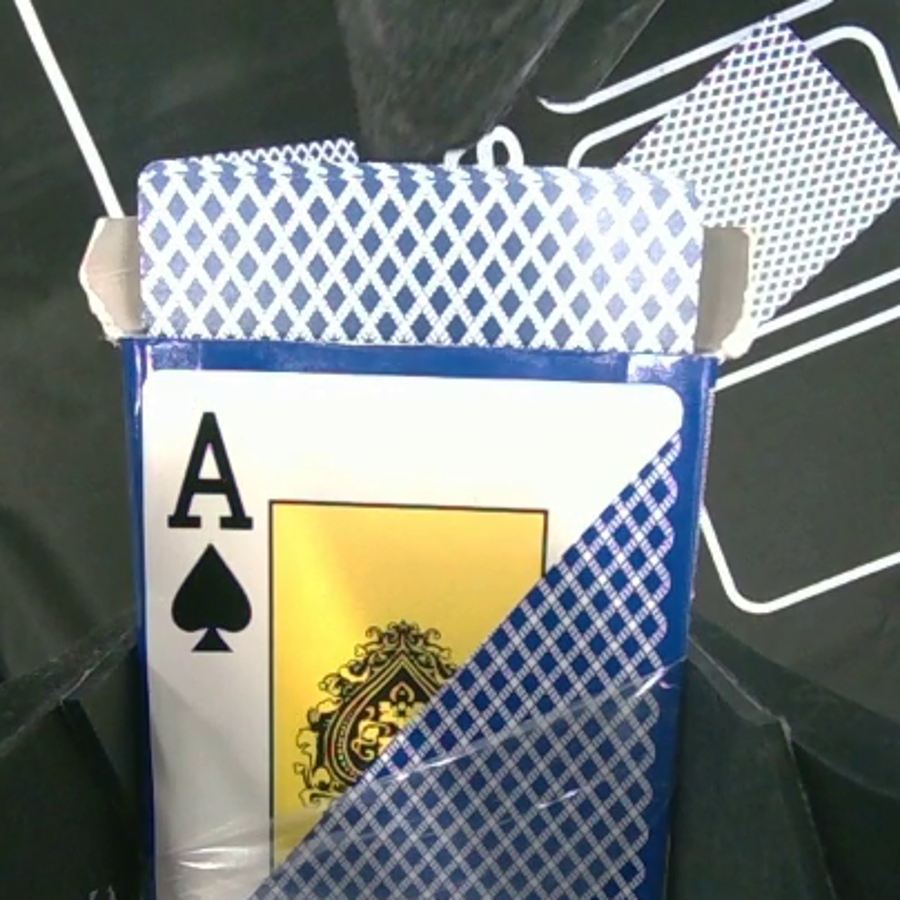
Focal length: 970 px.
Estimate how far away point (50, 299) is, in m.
0.288
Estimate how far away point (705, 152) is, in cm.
27.3
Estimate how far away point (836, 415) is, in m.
0.282
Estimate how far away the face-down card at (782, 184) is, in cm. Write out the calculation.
True size ~ 6.3 cm
Opposite edges: (696, 86), (841, 252)
Size in the image = sqrt((841 - 696)**2 + (252 - 86)**2) = 220 px
Depth = focal length * true size / size in the image = 970 * 6.3 / 220 = 27.8 cm
